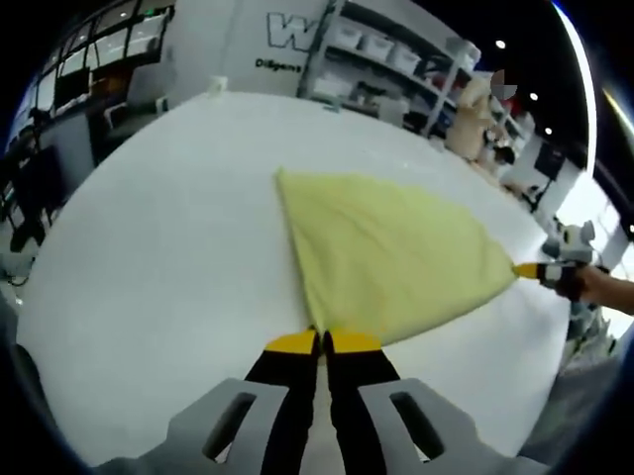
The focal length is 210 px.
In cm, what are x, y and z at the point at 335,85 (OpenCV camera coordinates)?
(13.5, -148.3, 165.4)

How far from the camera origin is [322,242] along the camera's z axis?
0.602ft

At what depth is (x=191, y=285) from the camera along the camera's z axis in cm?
12.8

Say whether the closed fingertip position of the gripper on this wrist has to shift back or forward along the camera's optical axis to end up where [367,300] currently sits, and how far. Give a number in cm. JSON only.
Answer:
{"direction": "forward", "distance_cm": 2.7}

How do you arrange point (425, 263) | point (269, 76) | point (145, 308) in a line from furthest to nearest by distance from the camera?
point (269, 76) > point (425, 263) > point (145, 308)

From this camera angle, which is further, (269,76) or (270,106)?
(269,76)

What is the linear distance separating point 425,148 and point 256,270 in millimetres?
877

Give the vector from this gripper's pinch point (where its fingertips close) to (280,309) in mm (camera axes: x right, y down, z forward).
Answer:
(-25, -2, 14)

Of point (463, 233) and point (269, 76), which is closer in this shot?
point (463, 233)

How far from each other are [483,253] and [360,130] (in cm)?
50.9

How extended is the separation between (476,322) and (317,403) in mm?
188

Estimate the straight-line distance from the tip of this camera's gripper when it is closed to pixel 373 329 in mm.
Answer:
42

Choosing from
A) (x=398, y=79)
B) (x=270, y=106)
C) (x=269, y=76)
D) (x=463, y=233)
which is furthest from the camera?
(x=398, y=79)

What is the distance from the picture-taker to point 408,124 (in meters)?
2.024

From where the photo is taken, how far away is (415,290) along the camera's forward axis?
17.0 cm

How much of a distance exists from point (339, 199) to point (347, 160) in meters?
0.154

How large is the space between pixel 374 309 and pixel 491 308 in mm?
185

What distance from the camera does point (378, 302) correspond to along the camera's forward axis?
15.2cm

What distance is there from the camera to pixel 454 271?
20.5cm

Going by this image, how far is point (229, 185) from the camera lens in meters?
0.219

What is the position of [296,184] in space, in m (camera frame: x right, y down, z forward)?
(-0.029, -0.064, 0.242)

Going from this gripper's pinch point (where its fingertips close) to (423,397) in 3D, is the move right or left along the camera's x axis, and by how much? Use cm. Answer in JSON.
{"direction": "right", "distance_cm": 3.6}

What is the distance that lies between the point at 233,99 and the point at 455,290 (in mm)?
793

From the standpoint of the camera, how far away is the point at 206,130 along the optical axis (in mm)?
324

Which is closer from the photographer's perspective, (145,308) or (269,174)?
(145,308)

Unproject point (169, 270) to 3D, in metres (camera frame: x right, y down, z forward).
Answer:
(-0.115, 0.024, 0.130)

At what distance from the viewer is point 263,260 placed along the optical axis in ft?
0.533
